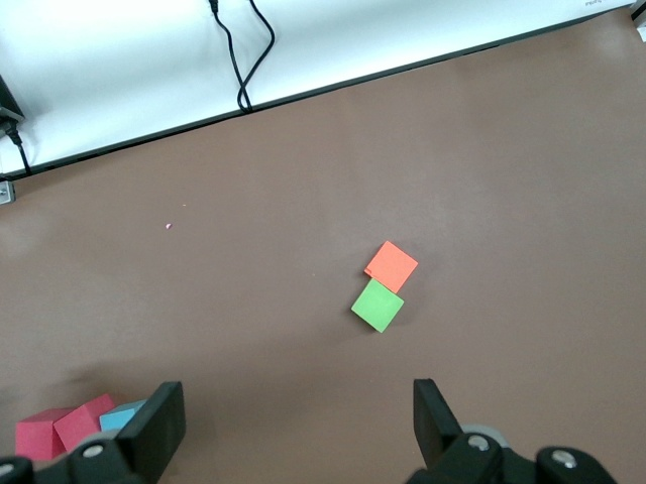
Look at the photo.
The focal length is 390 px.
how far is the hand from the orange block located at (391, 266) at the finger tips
Straight-line range from the fingertips to the orange block located at (391, 266): 44.5 centimeters.
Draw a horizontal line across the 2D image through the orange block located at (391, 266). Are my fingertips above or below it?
The fingertips appear below the orange block located at (391, 266) in the 2D image.
